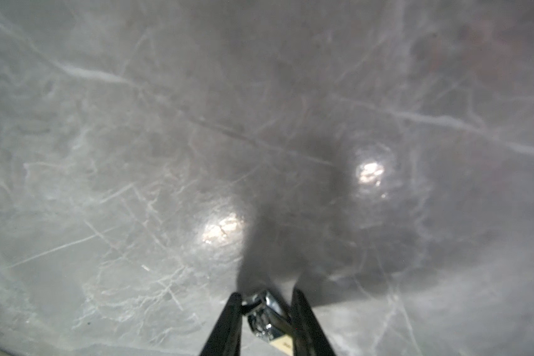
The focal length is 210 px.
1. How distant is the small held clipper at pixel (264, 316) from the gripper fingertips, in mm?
6 mm
